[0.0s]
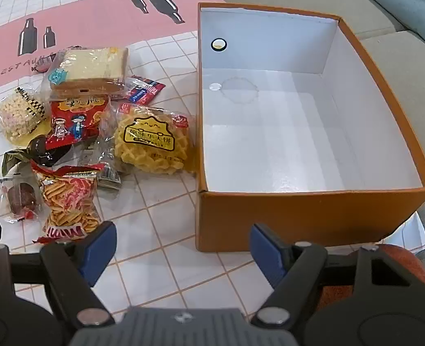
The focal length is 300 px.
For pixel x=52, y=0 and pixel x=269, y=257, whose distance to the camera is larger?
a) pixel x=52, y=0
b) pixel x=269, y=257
a
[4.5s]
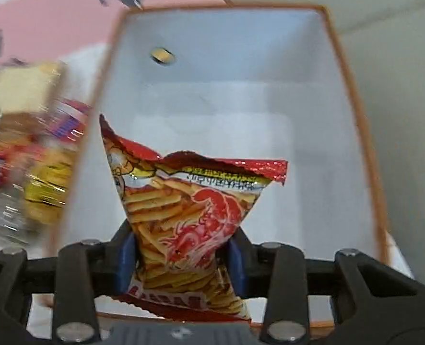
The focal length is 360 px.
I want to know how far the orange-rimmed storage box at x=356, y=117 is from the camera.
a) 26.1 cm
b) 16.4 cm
a
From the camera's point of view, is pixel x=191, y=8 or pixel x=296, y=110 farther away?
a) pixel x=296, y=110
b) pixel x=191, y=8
a
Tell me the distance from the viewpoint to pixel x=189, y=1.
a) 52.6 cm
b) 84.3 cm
a
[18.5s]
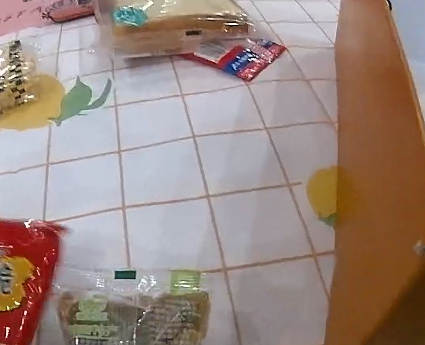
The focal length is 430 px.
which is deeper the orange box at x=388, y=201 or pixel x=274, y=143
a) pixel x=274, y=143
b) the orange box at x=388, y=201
a
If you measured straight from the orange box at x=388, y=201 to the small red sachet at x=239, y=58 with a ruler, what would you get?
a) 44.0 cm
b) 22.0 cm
b
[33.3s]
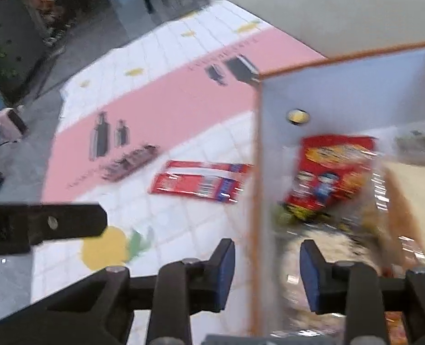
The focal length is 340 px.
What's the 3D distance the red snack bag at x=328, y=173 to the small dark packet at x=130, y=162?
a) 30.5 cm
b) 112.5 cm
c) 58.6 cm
a
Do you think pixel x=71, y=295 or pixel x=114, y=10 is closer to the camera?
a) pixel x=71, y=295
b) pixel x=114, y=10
a
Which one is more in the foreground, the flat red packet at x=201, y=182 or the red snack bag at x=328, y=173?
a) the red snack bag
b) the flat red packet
a
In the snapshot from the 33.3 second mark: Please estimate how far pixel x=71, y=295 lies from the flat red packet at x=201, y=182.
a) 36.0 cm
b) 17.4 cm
a
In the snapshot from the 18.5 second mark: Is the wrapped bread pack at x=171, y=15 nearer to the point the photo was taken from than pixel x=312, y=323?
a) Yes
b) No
b
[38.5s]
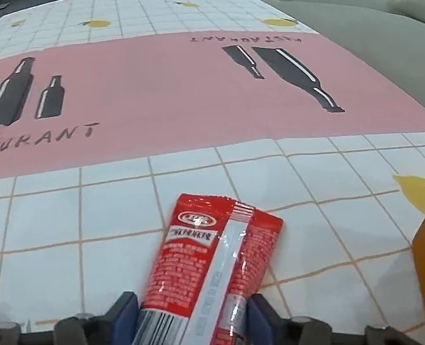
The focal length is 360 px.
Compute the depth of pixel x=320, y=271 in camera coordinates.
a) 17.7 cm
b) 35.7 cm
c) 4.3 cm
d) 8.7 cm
a
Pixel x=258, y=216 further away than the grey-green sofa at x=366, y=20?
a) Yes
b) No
b
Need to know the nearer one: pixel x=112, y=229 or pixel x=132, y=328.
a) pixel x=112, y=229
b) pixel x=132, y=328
b
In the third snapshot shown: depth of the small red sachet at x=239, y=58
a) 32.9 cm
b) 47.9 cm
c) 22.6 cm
a
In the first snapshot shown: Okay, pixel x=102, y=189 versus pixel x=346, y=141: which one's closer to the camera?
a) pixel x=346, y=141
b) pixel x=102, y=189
b
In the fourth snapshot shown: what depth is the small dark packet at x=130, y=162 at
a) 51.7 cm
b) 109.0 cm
a
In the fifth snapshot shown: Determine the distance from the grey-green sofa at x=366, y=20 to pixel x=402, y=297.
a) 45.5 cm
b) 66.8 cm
b
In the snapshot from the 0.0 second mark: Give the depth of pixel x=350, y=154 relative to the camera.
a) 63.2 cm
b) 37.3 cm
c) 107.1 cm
b
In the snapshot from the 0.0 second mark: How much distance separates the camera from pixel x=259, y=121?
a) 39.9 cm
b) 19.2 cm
a
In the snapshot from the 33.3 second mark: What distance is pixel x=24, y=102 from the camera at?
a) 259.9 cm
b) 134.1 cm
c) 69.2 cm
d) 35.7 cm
a
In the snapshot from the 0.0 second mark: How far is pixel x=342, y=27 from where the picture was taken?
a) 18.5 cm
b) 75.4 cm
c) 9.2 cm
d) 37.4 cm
d
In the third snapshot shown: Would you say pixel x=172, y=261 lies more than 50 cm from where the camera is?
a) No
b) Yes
a
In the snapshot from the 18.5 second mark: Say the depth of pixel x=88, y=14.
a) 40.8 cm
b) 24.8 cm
a
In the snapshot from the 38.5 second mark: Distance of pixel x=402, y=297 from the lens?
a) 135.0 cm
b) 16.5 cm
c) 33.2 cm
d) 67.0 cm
b
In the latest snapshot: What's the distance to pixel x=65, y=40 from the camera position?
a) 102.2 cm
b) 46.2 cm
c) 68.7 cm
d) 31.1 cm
b
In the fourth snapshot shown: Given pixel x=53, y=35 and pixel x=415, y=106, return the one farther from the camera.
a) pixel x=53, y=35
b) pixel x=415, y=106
a
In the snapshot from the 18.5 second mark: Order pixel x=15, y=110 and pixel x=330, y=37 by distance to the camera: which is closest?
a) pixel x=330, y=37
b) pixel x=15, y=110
b
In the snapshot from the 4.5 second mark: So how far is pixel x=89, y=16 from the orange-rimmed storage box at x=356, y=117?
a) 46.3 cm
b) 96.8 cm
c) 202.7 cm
a
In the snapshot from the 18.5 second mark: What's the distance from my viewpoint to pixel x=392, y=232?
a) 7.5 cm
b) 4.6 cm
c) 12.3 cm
c
